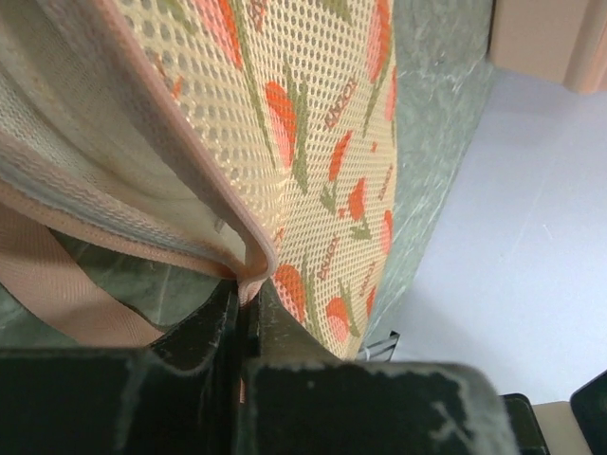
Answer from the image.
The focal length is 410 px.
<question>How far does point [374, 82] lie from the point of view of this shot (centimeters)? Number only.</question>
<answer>17.6</answer>
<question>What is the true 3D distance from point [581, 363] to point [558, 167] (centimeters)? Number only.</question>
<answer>27.6</answer>
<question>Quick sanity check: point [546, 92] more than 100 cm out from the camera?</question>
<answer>No.</answer>
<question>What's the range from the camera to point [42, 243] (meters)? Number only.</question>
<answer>0.123</answer>
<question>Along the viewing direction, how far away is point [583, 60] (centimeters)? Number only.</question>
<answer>44.5</answer>
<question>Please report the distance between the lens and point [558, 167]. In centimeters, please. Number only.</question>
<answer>62.8</answer>
